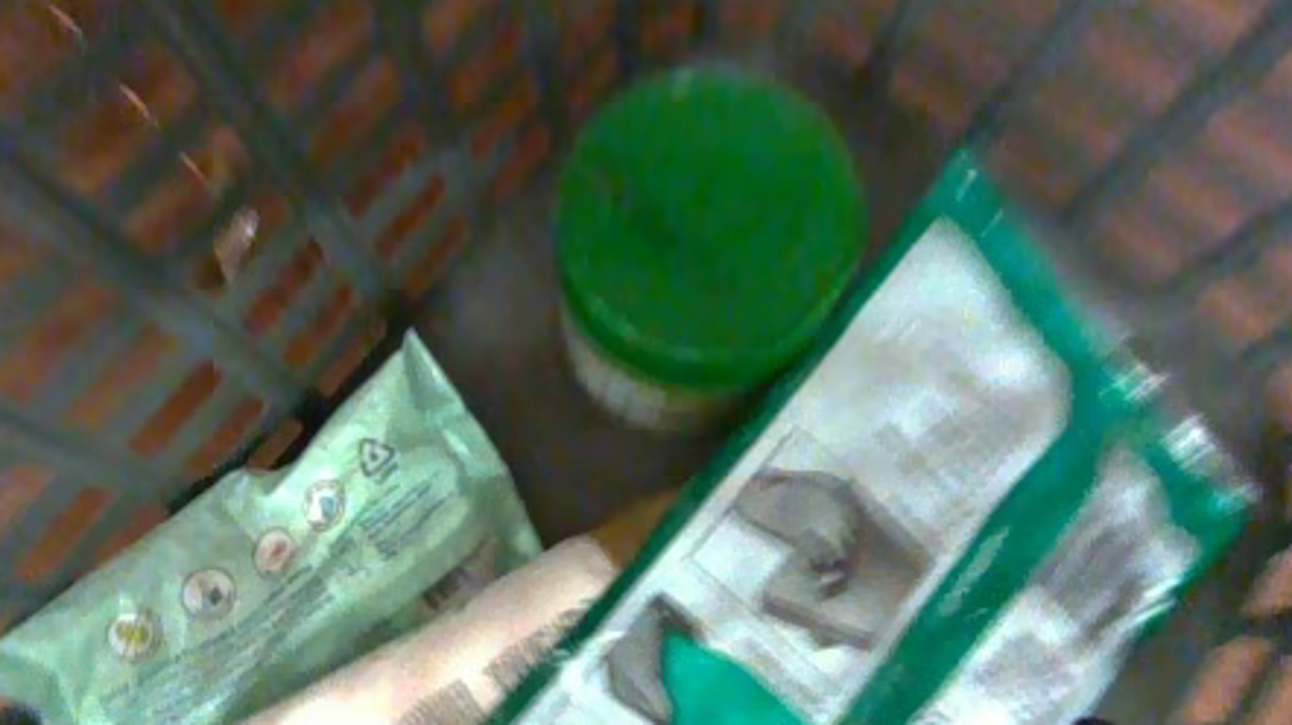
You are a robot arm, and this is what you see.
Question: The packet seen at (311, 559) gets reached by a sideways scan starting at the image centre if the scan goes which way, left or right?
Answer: Left.

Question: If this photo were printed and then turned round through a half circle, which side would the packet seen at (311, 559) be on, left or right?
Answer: Right.

